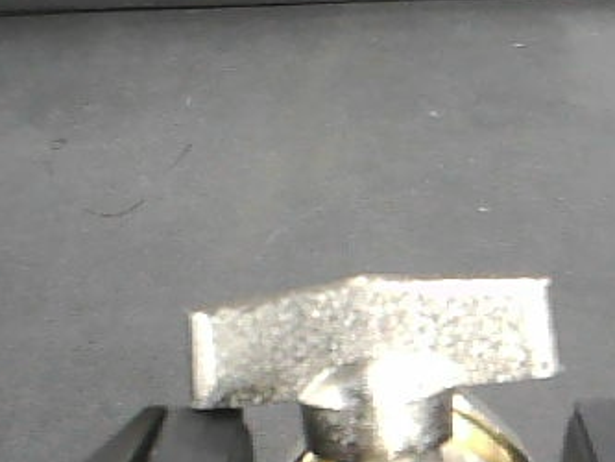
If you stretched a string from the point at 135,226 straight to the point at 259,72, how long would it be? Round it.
20 centimetres
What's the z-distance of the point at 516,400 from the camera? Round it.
52 centimetres
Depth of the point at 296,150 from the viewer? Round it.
69 centimetres
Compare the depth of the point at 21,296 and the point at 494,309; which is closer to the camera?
The point at 494,309
